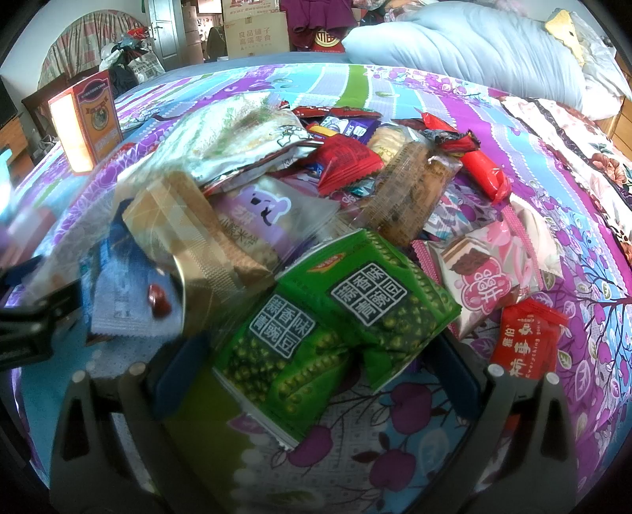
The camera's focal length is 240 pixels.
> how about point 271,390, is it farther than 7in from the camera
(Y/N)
N
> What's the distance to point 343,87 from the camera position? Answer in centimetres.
37.1cm
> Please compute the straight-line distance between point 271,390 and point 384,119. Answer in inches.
12.2in
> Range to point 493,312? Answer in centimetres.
10.2cm
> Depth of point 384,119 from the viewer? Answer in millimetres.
268mm
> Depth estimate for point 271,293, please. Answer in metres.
0.095m
